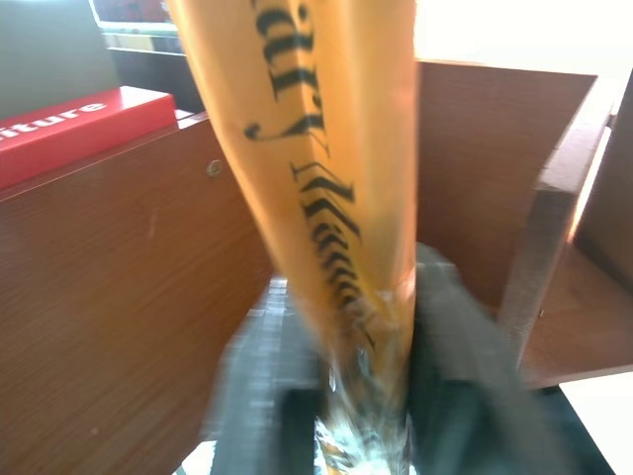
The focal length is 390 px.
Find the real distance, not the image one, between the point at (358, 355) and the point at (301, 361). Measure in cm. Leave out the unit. 0.9
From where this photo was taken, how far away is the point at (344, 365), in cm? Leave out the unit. 6.2
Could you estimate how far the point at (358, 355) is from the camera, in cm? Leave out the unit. 6.1
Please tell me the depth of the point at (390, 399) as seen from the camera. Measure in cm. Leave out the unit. 6.5
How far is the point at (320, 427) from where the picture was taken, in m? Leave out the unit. 0.066
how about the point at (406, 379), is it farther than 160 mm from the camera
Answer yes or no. no
